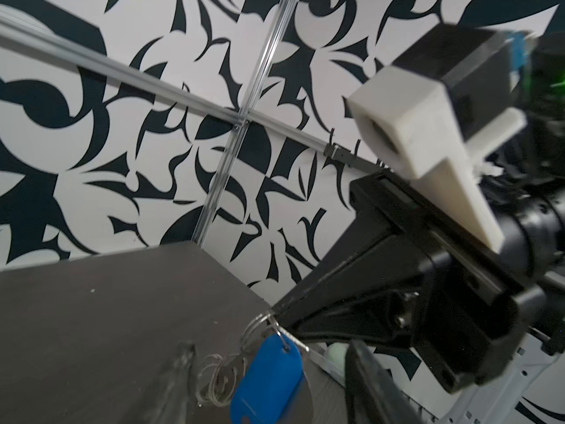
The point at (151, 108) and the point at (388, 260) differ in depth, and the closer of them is the point at (388, 260).
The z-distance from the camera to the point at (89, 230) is 706 mm.
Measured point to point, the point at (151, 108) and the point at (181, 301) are 438 mm apart.
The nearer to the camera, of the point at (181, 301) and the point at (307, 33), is the point at (181, 301).
